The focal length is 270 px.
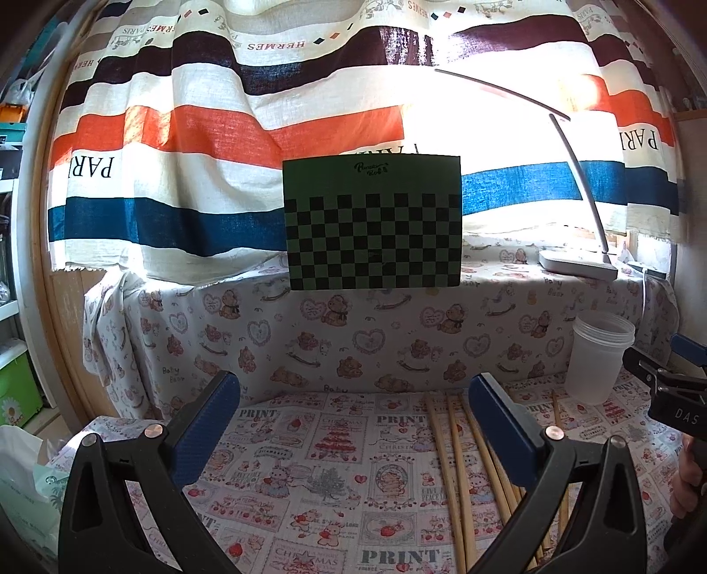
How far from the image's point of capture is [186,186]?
28.7 centimetres

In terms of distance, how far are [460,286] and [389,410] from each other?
0.163 meters

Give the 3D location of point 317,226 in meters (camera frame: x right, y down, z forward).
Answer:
(-0.033, -0.065, 0.253)

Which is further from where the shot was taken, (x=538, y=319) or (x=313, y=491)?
(x=538, y=319)

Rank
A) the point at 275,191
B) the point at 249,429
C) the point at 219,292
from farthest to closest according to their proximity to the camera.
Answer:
the point at 275,191 > the point at 219,292 > the point at 249,429

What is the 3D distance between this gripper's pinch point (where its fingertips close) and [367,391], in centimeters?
21.9

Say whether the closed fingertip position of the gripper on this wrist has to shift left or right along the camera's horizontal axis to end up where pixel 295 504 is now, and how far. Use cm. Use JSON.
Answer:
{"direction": "left", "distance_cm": 4.5}

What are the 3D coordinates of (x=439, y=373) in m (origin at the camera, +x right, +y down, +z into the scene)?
(0.109, 0.098, 0.317)

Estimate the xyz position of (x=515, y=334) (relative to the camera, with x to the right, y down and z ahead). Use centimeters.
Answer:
(20.8, 5.0, 29.7)

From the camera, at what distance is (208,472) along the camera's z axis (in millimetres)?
196

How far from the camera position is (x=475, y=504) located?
0.503ft

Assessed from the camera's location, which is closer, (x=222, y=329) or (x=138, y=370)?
(x=222, y=329)

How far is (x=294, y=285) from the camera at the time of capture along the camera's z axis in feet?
0.899

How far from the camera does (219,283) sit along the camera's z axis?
0.312m

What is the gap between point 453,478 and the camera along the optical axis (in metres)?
0.187

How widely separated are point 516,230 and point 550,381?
239 millimetres

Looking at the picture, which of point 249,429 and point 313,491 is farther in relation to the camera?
point 249,429

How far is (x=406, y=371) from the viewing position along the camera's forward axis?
12.50 inches

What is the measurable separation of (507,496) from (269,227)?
1.275 feet

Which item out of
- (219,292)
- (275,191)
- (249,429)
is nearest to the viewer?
(249,429)

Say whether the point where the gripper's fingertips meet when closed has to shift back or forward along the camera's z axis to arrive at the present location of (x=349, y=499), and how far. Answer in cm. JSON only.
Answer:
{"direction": "forward", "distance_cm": 4.6}

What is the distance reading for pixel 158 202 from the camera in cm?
27.5

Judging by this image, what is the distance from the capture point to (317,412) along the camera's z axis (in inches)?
11.56

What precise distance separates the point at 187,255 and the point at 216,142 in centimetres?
14.9

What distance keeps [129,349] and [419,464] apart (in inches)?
17.26

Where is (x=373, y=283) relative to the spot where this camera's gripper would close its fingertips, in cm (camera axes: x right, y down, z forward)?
(2.2, -4.6, 13.8)

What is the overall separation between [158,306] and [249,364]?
0.166 m
